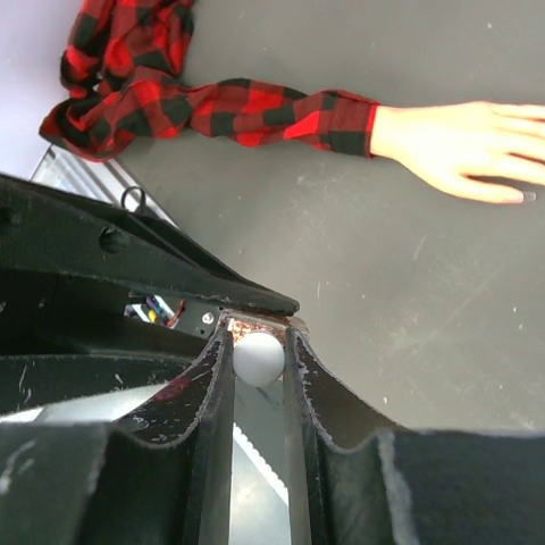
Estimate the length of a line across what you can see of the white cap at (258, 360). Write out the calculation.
Physical span ~ 1.7 cm
Edge pixels: (258, 332), (258, 387)
Span in the image = 387 - 332 = 55 px
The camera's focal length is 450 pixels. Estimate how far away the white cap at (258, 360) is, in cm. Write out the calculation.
Distance from the camera = focal length * physical span / span in the image = 450 * 1.7 / 55 = 13.9 cm
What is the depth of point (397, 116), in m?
0.419
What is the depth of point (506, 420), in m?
0.409
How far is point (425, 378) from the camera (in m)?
0.442
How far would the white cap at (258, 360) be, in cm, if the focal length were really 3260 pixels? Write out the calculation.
Distance from the camera = focal length * physical span / span in the image = 3260 * 1.7 / 55 = 100.8 cm
